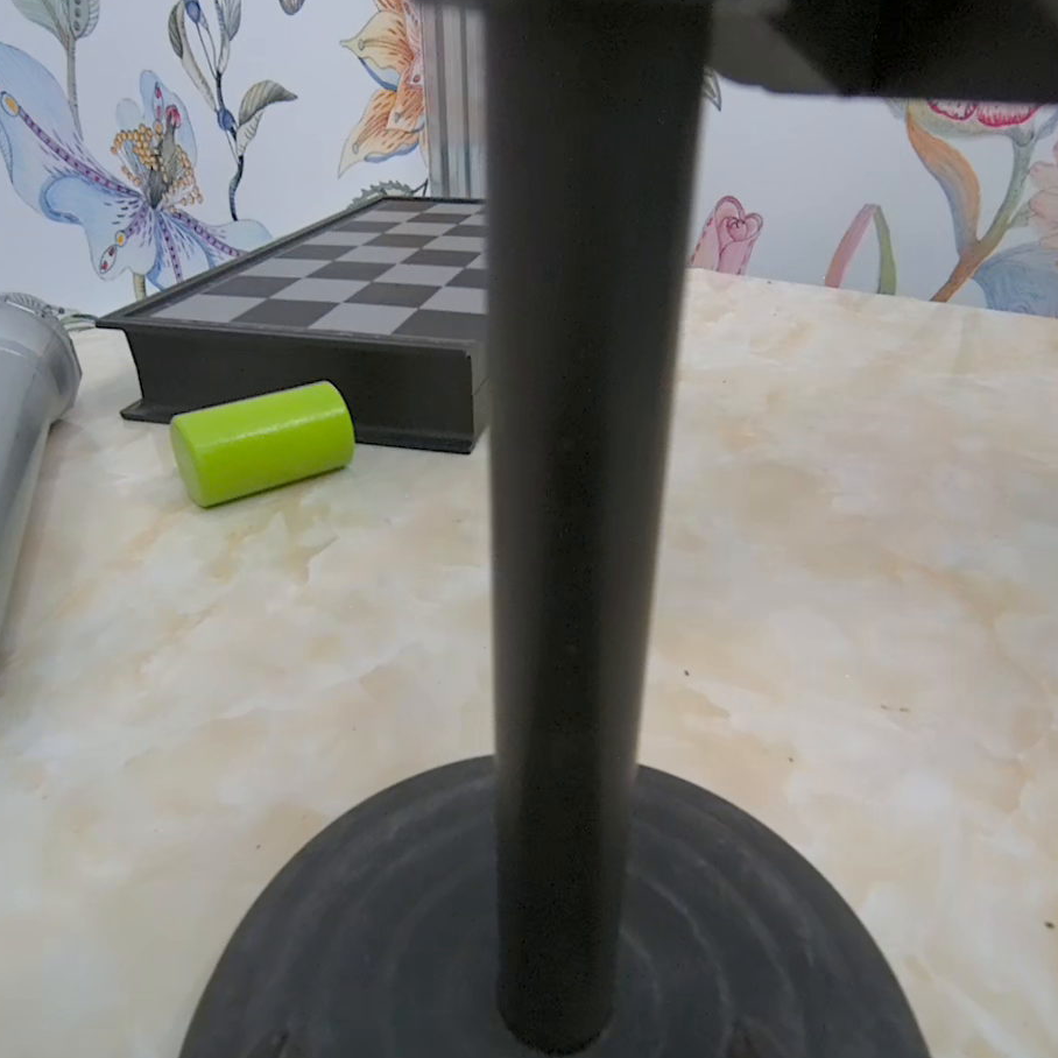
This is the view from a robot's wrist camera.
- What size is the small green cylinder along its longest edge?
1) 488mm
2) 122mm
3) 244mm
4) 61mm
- 4
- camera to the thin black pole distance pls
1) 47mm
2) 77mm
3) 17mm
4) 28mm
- 1
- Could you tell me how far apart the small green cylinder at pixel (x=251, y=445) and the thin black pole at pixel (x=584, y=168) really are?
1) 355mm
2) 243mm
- 2
